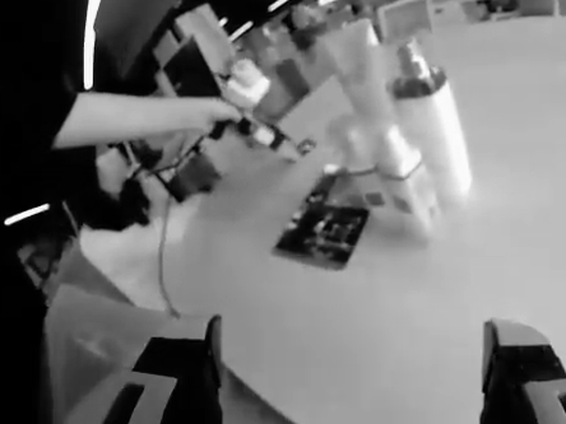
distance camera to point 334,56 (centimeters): 20.2
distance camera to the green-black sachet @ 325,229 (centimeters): 30.5
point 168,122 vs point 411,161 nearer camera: point 411,161
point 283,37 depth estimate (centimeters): 273.2
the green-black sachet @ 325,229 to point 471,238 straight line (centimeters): 16.0
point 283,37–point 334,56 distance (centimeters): 317.7
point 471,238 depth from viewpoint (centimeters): 18.5
